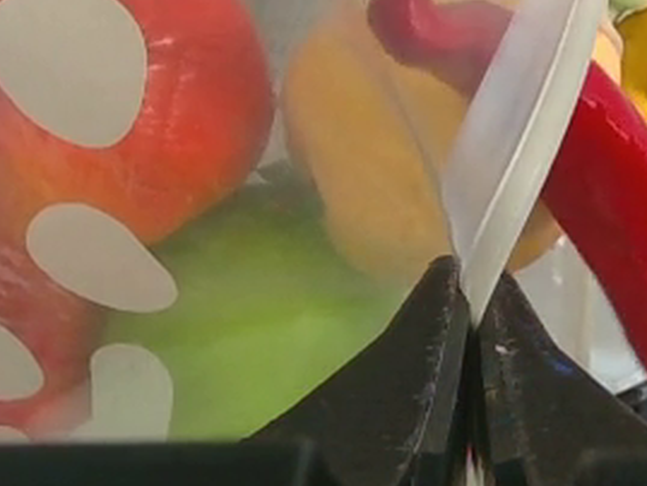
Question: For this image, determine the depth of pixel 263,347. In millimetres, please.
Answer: 216 millimetres.

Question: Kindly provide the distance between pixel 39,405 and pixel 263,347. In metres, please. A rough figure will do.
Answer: 0.06 metres.

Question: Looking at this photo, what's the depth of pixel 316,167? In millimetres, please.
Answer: 206 millimetres.

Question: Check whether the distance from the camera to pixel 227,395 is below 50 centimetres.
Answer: Yes.

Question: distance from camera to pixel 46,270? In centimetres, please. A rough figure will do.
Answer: 23 centimetres.

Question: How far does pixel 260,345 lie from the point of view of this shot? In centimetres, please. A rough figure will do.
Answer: 22 centimetres.

